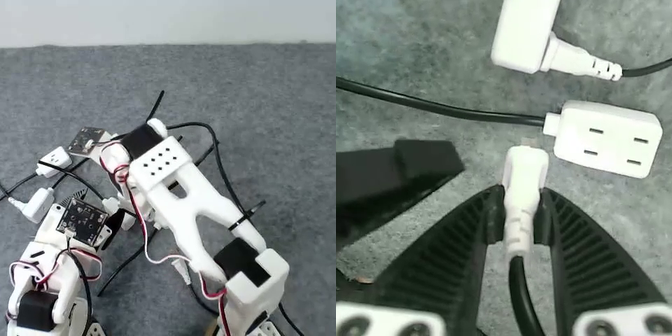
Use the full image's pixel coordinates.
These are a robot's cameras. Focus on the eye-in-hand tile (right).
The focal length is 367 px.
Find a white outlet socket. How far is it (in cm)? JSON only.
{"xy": [607, 138], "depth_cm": 18.0}
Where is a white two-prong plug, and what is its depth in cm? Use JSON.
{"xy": [524, 172], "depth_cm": 12.1}
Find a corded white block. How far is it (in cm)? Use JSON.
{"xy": [531, 7], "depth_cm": 14.5}
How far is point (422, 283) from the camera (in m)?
0.077
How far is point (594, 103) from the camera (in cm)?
18.9
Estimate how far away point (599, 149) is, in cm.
18.3
